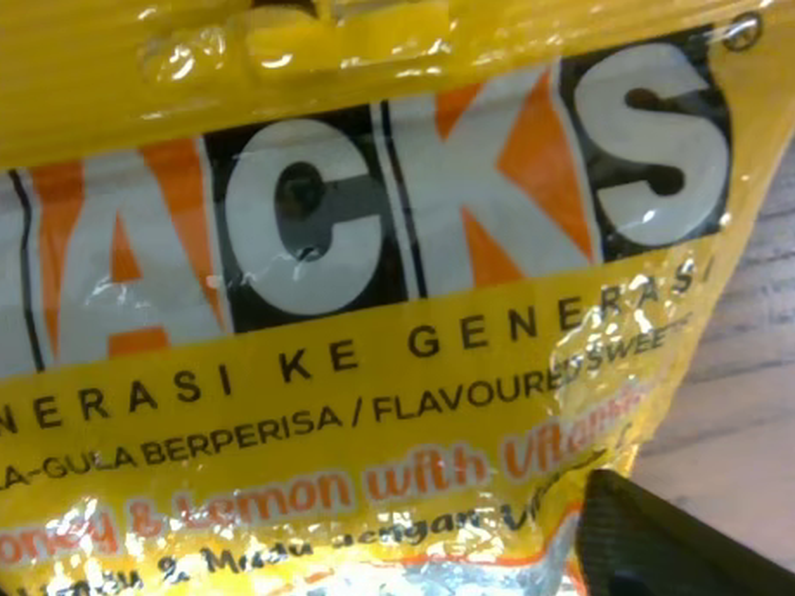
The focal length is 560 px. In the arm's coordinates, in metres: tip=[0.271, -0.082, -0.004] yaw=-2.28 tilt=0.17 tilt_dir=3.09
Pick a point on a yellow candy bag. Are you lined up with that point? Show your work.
Yellow candy bag: at (258, 271)
Where the gripper would land: (326, 469)
Error right in the picture ≈ -0.008 m
Error up in the picture ≈ 0.052 m
Picture right, in the arm's axes = (cos(yaw), sin(yaw)) = (cos(-2.28), sin(-2.28)) = (-0.651, -0.759)
Picture up, in the arm's axes = (-sin(yaw), cos(yaw)) = (0.759, -0.651)
Move = error right × picture right + error up × picture up = -0.008 × (-0.651, -0.759) + 0.052 × (0.759, -0.651) = (0.045, -0.028) m
New position = tip + move = (0.271, -0.082) + (0.045, -0.028) = (0.316, -0.110) m
Distance to move = √(0.045² + (-0.028)²) = 0.053 m
Lined up (within 0.02 m)? 0.053 ≥ 0.02, so no
